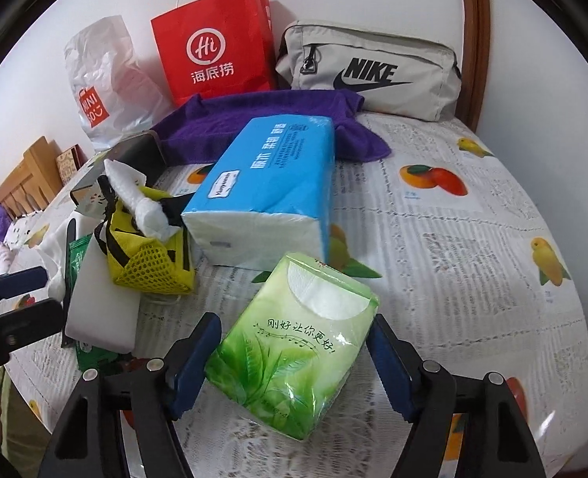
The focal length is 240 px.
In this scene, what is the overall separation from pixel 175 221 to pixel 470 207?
0.283 meters

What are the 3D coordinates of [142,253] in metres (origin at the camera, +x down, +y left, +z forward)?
(0.008, 0.096, 0.131)

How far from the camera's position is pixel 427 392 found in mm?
58

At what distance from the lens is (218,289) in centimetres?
16.3

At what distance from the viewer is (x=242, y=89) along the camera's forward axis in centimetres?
42.3

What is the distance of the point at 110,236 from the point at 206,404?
12.2 centimetres

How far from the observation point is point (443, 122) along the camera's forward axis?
0.372 metres

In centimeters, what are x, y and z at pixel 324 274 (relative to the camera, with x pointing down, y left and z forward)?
(1.7, -1.4, 11.3)

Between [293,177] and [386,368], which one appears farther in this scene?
[293,177]

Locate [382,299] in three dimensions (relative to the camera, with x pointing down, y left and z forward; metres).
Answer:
(0.039, -0.058, 0.147)

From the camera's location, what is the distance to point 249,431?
0.098 m

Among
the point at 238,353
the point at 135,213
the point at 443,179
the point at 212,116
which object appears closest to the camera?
the point at 238,353

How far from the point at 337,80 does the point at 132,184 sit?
37.7 centimetres

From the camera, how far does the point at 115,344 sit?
0.115 metres

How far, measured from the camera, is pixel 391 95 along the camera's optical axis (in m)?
0.352

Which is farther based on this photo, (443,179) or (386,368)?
(443,179)

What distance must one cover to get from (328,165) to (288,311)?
0.383ft

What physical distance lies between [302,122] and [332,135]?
0.101ft

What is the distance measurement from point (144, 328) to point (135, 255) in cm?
5.8

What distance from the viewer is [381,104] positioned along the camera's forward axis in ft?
1.214

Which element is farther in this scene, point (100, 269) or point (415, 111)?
point (415, 111)

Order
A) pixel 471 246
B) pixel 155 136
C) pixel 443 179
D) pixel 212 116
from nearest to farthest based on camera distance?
pixel 471 246 < pixel 443 179 < pixel 155 136 < pixel 212 116

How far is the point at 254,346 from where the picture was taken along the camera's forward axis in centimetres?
9.3
